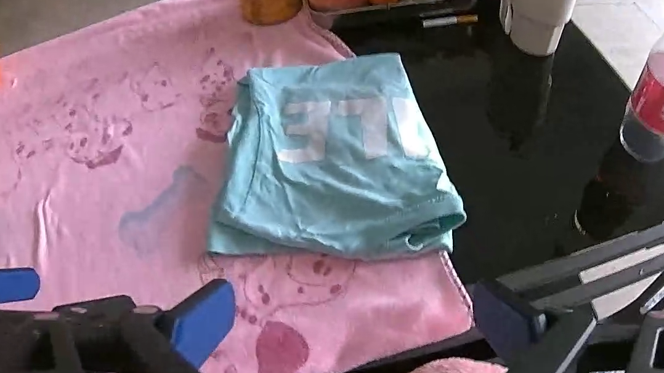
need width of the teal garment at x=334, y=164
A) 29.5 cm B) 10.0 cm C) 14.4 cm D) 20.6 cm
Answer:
D)
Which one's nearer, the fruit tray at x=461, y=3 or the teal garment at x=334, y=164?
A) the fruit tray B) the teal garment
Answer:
B)
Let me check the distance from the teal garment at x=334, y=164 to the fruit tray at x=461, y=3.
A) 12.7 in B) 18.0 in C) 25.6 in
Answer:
A)
